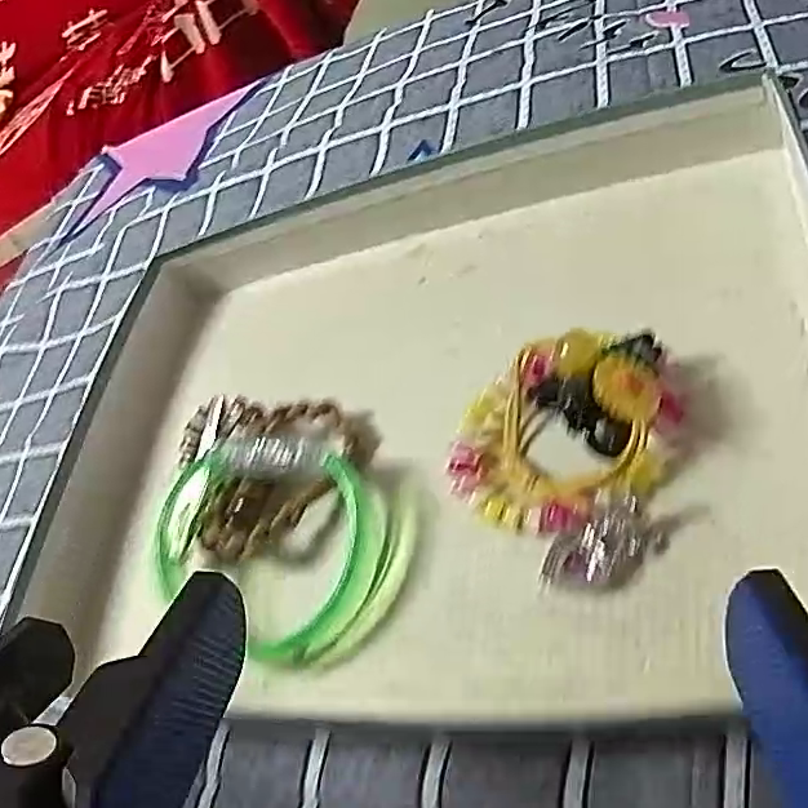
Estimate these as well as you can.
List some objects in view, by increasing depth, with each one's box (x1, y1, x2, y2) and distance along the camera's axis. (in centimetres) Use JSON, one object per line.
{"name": "silver charm", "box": [541, 492, 665, 589], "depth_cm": 20.2}
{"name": "colorful beaded bracelet", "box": [445, 329, 683, 534], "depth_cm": 20.6}
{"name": "green bracelet", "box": [154, 444, 408, 666], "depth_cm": 23.3}
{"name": "silver jewelry piece", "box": [217, 432, 332, 479], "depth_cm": 25.8}
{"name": "silver charm", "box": [181, 395, 249, 466], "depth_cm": 27.1}

